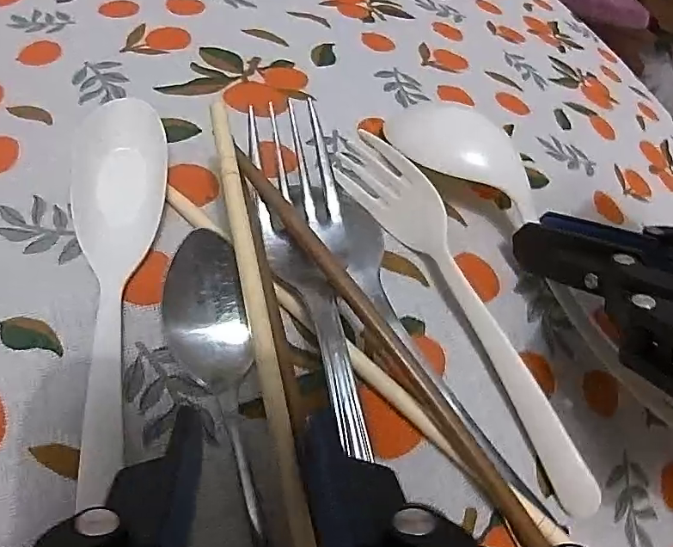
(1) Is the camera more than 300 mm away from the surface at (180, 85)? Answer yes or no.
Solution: No.
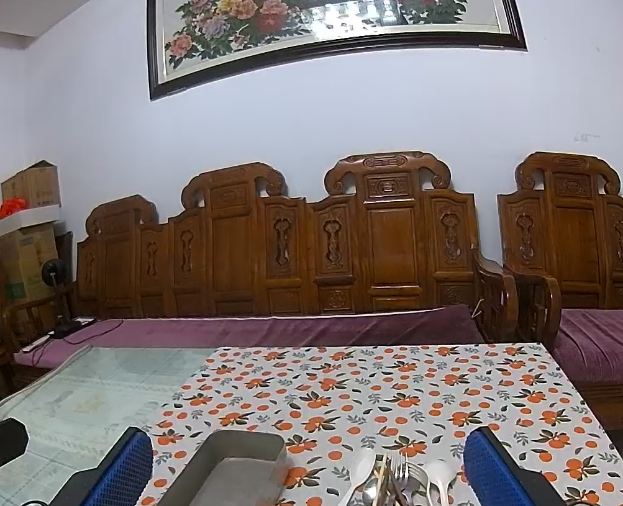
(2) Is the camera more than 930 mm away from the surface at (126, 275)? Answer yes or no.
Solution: Yes.
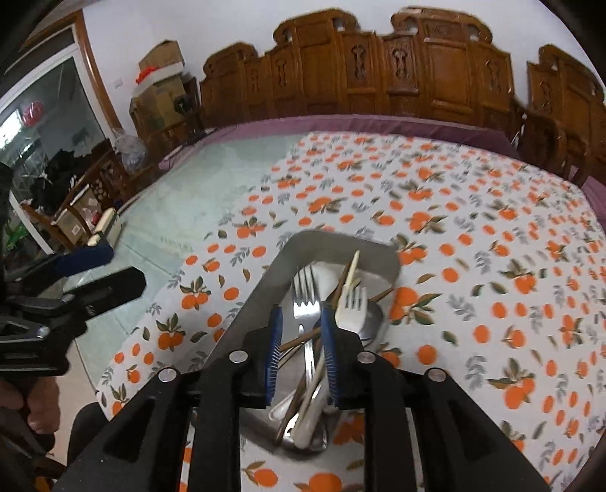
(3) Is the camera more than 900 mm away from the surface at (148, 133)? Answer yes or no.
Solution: Yes.
